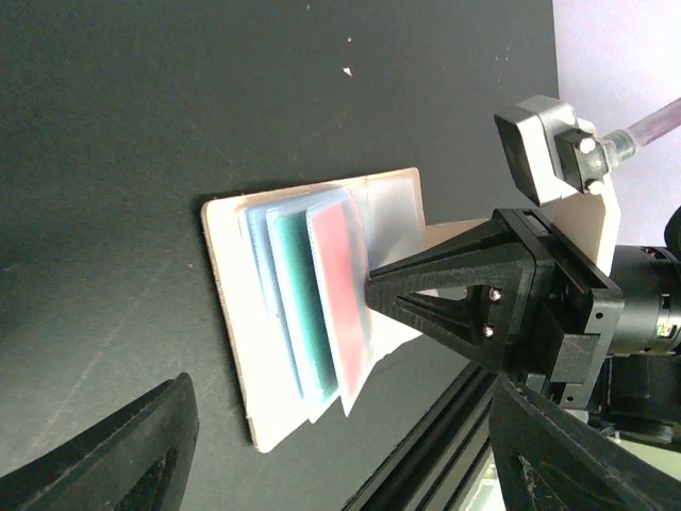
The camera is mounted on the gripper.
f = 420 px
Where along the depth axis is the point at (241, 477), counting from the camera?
Around 16.8 centimeters.
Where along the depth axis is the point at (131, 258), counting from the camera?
Around 13.5 centimeters.
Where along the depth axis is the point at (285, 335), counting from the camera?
Around 17.8 centimeters.
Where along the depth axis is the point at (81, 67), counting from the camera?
Around 12.4 centimeters.
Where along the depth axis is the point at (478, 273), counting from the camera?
Around 19.1 centimeters.
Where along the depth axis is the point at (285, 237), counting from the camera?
Around 17.3 centimeters.
